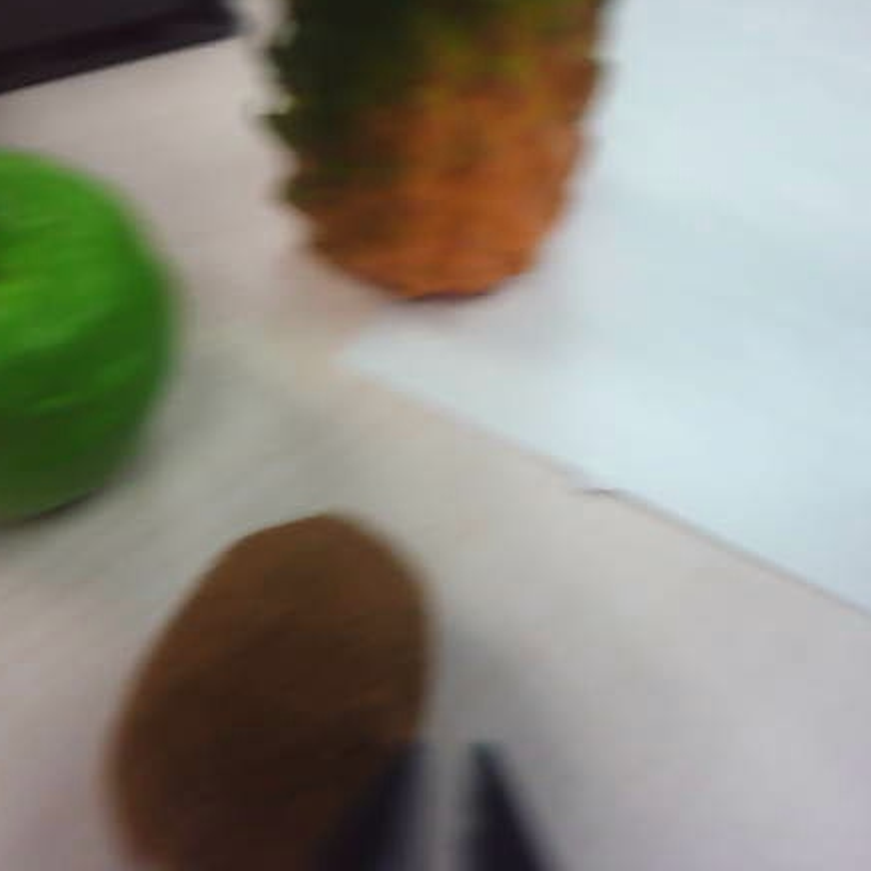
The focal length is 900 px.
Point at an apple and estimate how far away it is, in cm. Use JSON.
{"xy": [28, 300], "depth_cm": 18.1}
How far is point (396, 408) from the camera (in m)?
0.26
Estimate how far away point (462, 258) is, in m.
0.27
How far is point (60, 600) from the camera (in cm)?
20.8
